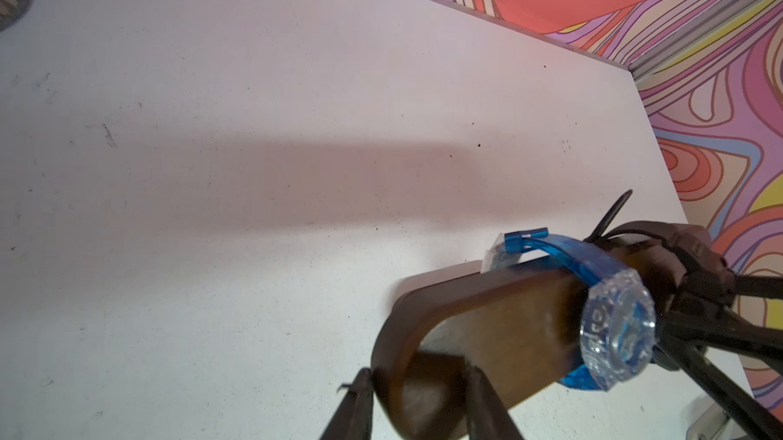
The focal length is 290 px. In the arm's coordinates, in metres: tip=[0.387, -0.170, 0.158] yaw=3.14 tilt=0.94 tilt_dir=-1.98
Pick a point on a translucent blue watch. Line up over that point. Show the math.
Translucent blue watch: pixel (617, 339)
Spot straight below the gripper: (417, 382)
Gap right in the image ≈ 0.072 m
Gap up in the image ≈ 0.012 m
Image right, in the arm's axes = (cos(yaw), sin(yaw)) = (cos(3.14), sin(3.14)) = (-1.000, 0.002)
Image up, in the arm's axes = (-sin(yaw), cos(yaw)) = (-0.002, -1.000)
Move = gap right × image right + gap up × image up = 0.072 × (-1.000, 0.002) + 0.012 × (-0.002, -1.000) = (-0.072, -0.012) m
New position = tip + move = (0.387, -0.170) + (-0.072, -0.012) = (0.315, -0.182) m
Distance to move = √((-0.072)² + (-0.012)²) = 0.073 m
Lined up before the move (within 0.02 m)? 0.073 ≥ 0.02, so no
